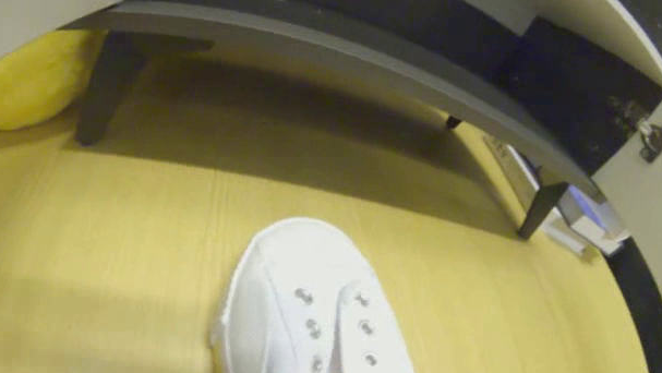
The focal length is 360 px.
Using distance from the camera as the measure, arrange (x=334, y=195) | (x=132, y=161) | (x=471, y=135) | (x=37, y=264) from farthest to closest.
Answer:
(x=471, y=135) → (x=334, y=195) → (x=132, y=161) → (x=37, y=264)

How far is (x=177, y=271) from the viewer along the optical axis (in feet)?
0.560

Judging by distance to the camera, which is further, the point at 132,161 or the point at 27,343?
the point at 132,161

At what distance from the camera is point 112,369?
0.115m

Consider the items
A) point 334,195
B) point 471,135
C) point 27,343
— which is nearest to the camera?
point 27,343

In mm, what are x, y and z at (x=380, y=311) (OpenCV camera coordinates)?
(28, 73, 172)

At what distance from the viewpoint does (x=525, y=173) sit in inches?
19.05

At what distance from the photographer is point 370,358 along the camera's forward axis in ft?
0.470

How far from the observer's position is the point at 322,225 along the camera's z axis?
0.219 m

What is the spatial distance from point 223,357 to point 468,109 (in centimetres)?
20.7

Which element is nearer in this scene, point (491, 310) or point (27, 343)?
point (27, 343)

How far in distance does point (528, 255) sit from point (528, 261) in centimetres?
1.2

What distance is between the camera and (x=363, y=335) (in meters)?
0.154

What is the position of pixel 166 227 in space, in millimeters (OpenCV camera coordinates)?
(-97, 25, 188)

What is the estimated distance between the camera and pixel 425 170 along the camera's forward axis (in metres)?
0.389

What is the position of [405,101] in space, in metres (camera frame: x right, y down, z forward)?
(0.124, -0.161, 0.556)

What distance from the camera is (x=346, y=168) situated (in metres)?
0.315

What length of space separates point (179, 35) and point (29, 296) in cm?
16.5

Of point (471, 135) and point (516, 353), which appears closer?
point (516, 353)

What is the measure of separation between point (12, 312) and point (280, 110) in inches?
11.93

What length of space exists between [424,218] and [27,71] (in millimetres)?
338

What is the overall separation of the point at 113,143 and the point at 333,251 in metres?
0.180

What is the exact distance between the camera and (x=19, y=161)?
17.0cm
